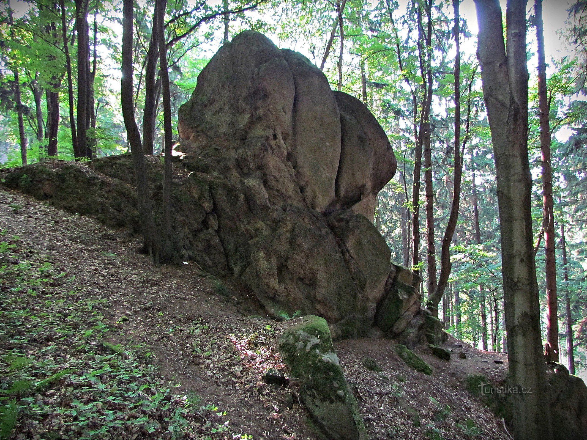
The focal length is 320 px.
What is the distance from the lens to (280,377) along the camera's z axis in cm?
473

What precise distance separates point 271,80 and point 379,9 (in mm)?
8665

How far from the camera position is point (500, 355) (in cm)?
1255

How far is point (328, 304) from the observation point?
903 centimetres

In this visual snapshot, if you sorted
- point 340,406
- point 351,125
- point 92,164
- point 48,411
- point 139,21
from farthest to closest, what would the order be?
1. point 139,21
2. point 351,125
3. point 92,164
4. point 340,406
5. point 48,411

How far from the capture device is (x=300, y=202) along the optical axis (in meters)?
10.2

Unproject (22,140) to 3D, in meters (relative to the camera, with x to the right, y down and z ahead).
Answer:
(-13.62, -4.02, 16.00)

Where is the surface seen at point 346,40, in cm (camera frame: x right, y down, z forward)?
(306, -1033, 1825)

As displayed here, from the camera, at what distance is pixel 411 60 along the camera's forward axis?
1346 cm

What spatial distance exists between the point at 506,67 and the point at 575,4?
909cm

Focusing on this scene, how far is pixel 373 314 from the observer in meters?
9.97

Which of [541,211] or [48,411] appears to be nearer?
[48,411]

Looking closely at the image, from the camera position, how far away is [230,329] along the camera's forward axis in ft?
19.6

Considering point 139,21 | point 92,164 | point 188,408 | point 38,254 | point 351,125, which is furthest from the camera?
point 139,21

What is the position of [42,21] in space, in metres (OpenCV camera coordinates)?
(-9.72, -7.68, 12.30)

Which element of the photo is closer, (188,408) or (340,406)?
(188,408)

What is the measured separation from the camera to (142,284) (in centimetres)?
662

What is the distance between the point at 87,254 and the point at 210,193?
374 centimetres

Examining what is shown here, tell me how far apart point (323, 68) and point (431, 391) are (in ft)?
44.0

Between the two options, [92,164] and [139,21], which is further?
[139,21]

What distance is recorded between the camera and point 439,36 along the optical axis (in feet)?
44.7

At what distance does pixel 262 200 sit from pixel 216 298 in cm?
331

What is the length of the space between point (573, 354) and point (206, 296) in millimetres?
30679
